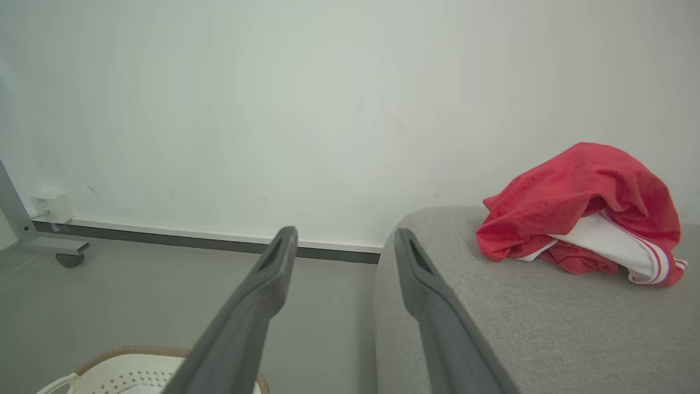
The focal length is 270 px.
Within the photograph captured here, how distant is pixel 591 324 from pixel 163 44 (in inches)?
35.41

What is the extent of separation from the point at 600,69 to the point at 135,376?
1105 mm

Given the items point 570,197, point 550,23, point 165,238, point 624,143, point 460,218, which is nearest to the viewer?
point 570,197

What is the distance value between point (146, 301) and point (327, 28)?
2.593ft

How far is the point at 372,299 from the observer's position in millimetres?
738

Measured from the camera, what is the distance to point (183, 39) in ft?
1.93

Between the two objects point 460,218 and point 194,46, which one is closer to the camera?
point 460,218

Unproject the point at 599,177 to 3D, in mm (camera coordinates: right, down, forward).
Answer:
(250, -40, 255)

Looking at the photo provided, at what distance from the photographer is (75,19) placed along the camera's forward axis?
1.865ft

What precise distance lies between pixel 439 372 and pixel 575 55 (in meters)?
0.80

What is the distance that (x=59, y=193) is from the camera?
782mm

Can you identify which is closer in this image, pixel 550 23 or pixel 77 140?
pixel 550 23

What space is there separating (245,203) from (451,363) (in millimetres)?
802

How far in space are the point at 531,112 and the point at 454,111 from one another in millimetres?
185

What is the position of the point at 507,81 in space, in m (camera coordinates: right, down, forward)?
(0.361, -0.313, 0.595)

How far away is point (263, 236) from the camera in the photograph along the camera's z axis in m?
0.84

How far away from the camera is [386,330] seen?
0.39 metres

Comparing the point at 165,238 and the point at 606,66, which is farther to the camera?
the point at 165,238

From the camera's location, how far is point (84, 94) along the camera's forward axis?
653 millimetres

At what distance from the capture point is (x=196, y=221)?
82.4 cm

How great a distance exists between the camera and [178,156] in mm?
724

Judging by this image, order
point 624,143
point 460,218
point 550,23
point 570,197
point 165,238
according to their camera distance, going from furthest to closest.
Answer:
point 165,238 > point 624,143 > point 550,23 > point 460,218 > point 570,197

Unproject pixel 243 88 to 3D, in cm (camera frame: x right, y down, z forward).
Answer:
(-25.4, -31.0, 63.3)
